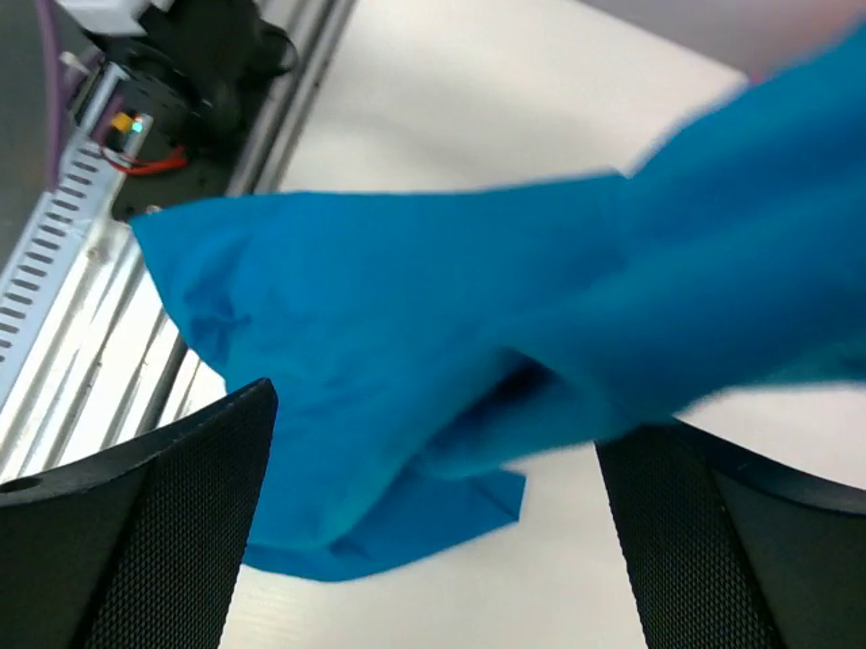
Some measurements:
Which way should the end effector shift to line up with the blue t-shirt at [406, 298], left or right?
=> left
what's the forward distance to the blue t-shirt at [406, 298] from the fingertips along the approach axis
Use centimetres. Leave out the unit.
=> 18.8
